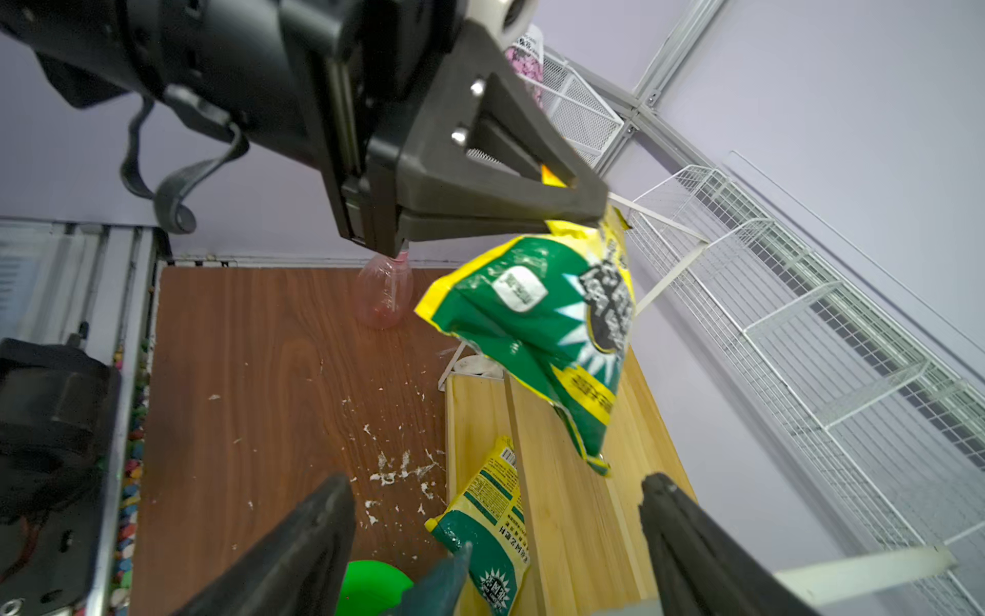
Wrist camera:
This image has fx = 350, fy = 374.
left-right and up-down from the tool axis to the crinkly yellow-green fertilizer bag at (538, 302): 1 centimeter to the right, then 3 centimeters up.
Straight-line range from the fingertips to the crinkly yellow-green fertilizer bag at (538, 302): 6 centimeters.
